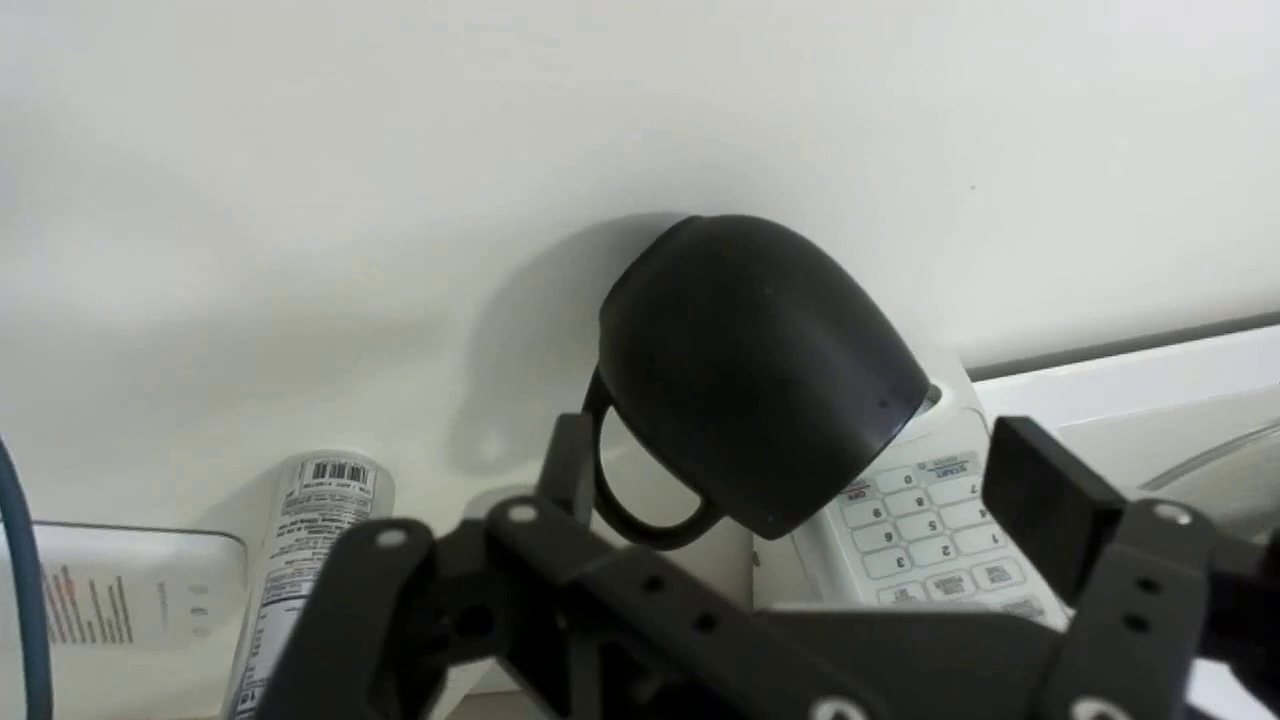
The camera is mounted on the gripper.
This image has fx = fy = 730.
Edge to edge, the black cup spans 0.136 m.
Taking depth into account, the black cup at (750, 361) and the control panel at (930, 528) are 0.118 m apart.
